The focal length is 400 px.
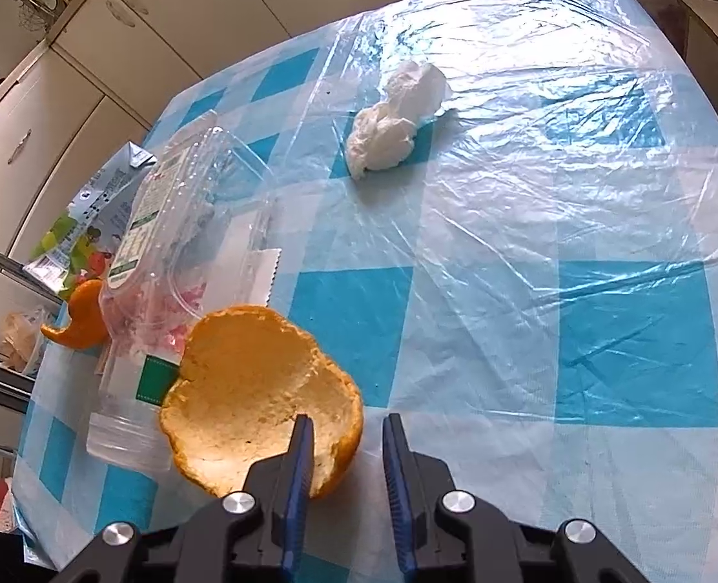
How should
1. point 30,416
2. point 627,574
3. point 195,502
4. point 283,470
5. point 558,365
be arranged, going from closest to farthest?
point 627,574
point 283,470
point 558,365
point 195,502
point 30,416

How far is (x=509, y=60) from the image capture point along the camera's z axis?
18.6cm

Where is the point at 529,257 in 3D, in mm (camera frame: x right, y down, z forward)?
(60, -13, 131)

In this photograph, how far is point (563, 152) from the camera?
144 millimetres

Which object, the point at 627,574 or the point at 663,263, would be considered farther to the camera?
the point at 663,263

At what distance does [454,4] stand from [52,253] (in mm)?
344

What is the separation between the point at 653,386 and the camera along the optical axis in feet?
0.298

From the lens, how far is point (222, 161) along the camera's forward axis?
180 millimetres

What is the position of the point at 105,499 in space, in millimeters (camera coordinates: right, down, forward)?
(-147, 116, 171)

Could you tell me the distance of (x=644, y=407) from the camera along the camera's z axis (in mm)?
89

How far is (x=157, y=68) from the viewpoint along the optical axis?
1.077m

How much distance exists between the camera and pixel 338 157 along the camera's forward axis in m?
0.207

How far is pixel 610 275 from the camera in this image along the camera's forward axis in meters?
0.113

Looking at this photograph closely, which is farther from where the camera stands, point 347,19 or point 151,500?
point 347,19

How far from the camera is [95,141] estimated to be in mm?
1130

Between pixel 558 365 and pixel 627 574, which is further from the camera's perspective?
pixel 558 365

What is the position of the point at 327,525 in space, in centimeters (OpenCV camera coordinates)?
(-1.1, 7.8, 11.7)

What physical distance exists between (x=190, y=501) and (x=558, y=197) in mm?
198

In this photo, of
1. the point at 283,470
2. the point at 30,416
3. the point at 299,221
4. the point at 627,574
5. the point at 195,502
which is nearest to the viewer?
the point at 627,574

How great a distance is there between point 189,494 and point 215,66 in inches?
51.53

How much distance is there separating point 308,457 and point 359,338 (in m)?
0.059

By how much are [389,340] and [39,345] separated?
1.066 metres

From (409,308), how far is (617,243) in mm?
80
